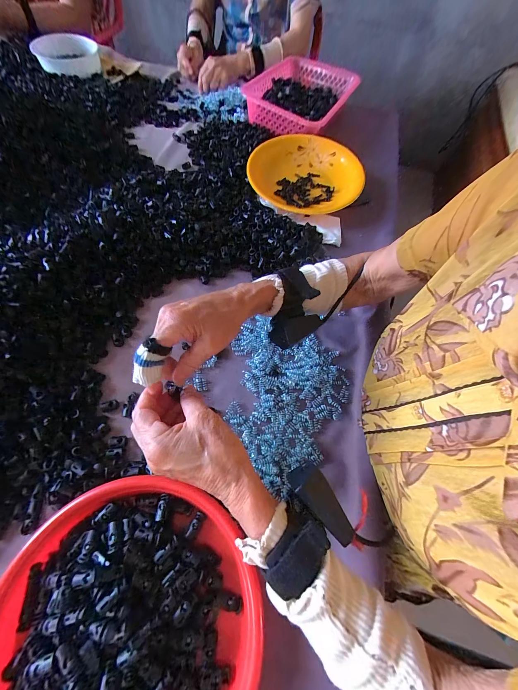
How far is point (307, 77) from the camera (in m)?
0.634
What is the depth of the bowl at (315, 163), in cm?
55.7
